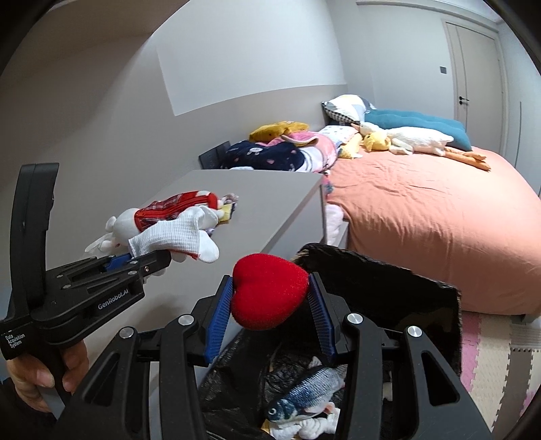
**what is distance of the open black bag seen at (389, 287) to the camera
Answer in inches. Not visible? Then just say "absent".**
about 12.3 in

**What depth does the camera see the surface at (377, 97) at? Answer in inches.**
about 82.3 in

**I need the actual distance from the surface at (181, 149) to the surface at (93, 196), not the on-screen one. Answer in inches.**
about 13.8 in

